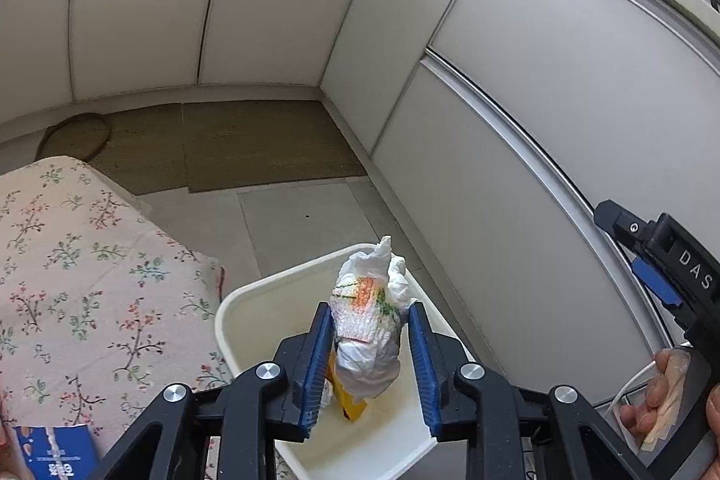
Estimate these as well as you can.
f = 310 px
From the image, the width of the crumpled tissue wad is estimated at 2.7 centimetres.
